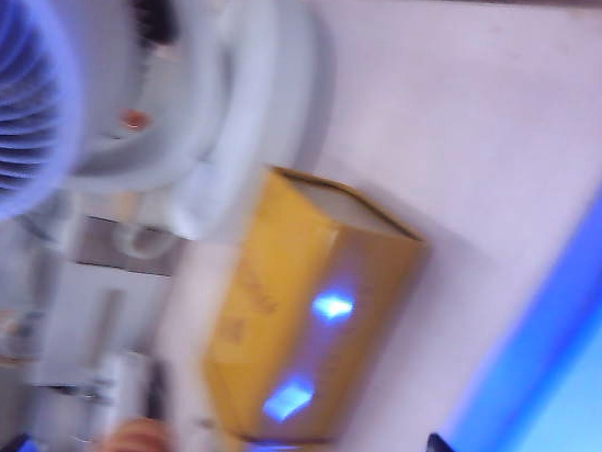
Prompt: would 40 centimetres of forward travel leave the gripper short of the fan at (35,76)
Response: No

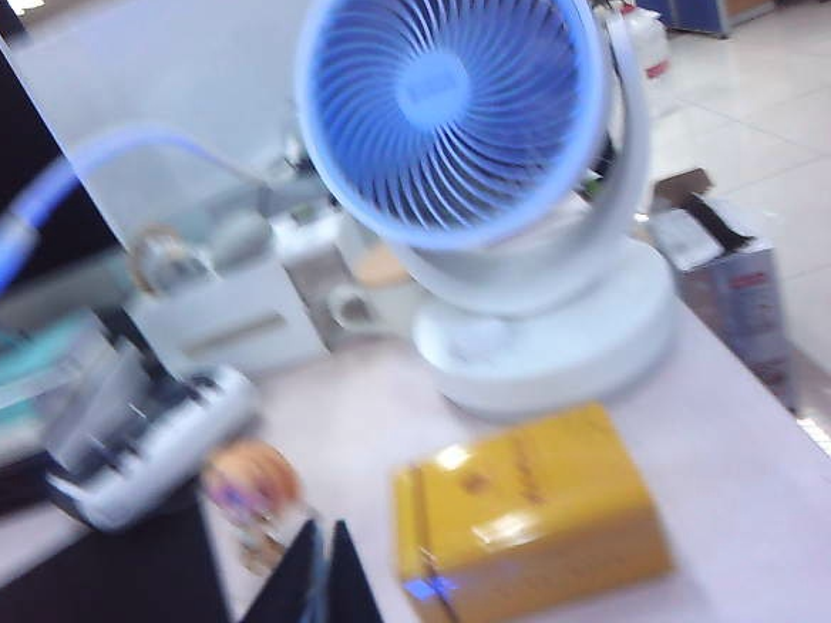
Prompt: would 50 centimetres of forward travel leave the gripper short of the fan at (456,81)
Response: No

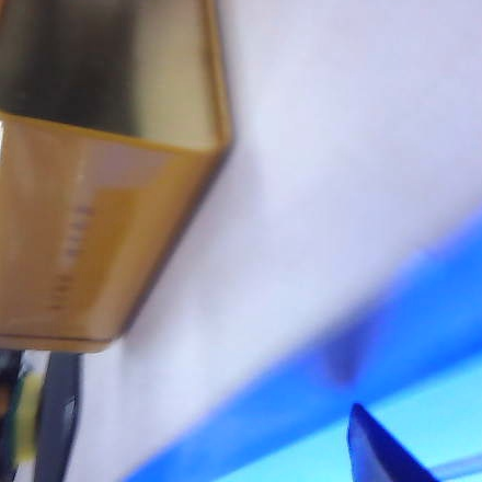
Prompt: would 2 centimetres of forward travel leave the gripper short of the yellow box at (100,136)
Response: Yes

